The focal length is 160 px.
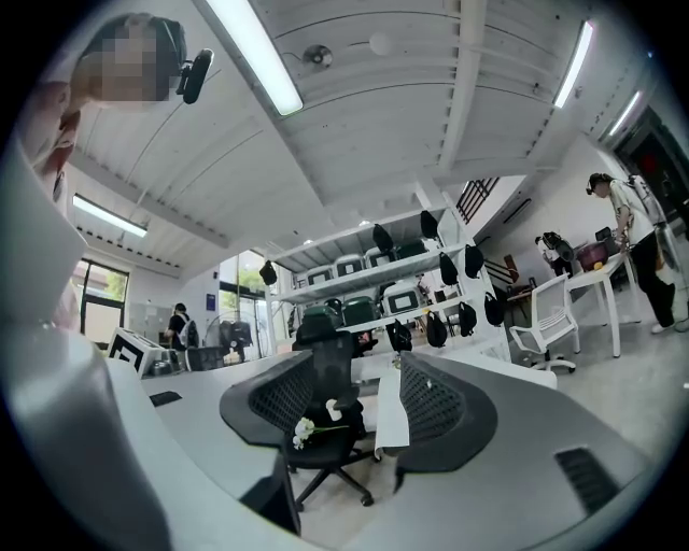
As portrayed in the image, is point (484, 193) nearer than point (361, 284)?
No

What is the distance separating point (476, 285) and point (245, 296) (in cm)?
582.9

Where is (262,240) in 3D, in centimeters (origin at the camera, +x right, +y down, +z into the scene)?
(-150.1, -59.0, 256.5)

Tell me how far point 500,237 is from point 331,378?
617.2 cm

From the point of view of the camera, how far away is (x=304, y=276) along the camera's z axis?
211.8cm

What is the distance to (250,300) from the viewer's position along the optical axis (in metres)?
4.919

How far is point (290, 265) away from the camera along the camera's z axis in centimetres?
185.8

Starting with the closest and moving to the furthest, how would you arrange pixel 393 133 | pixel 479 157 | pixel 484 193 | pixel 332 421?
pixel 332 421 → pixel 393 133 → pixel 479 157 → pixel 484 193

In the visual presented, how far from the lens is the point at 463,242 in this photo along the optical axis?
4.102ft

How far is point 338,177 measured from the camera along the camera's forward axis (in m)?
2.054

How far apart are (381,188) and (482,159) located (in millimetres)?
1935

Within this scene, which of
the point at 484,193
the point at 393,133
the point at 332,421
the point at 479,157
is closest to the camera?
the point at 332,421

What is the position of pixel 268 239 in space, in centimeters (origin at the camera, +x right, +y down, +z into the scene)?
(-137.0, -60.0, 255.2)

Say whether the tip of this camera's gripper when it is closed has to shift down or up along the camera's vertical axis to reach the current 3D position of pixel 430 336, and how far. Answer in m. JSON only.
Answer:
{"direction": "down", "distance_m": 0.395}

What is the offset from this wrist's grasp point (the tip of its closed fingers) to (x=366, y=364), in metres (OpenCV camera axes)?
(0.167, 0.808, 1.345)

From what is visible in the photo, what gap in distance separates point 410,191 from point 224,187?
255.6cm

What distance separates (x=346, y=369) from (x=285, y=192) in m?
2.263

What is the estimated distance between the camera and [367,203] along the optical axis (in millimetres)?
2301

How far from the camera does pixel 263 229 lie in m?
2.513

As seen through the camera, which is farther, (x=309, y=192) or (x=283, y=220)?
(x=283, y=220)

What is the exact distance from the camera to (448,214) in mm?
1473

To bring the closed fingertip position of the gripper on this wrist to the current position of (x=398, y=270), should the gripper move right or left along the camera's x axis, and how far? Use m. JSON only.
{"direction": "right", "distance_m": 0.482}

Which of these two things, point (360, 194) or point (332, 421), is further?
point (360, 194)

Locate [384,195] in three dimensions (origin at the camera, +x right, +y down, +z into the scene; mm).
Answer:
(502, -1144, 2178)

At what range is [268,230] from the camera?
8.213 ft

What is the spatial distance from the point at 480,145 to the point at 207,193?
3977 mm

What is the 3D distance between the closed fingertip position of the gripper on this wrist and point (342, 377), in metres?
1.116
